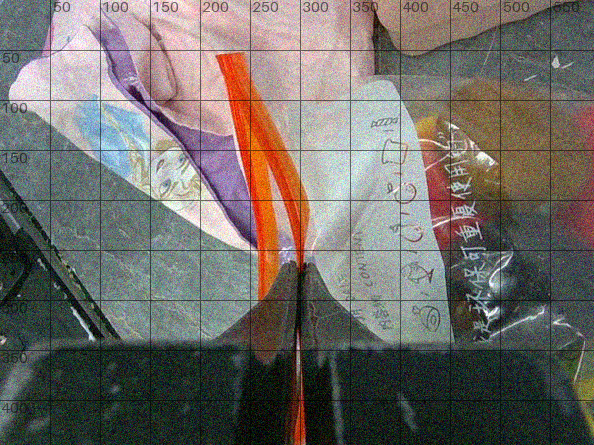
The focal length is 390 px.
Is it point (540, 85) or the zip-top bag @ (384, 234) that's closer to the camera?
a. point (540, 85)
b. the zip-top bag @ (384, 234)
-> b
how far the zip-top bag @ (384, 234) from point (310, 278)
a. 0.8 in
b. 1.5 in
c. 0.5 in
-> b
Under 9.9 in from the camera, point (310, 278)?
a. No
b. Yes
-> b
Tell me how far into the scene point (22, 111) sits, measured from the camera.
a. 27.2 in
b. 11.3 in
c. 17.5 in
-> c
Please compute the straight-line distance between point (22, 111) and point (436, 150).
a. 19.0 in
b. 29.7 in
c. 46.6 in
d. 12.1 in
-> a
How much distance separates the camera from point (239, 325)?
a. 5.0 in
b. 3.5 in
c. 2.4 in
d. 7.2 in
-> b
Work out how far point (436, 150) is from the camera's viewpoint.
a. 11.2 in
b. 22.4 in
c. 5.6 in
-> c
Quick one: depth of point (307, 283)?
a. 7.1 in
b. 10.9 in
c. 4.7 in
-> c
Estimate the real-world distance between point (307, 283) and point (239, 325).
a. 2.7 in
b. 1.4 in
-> b
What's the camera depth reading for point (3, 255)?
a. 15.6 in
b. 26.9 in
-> a
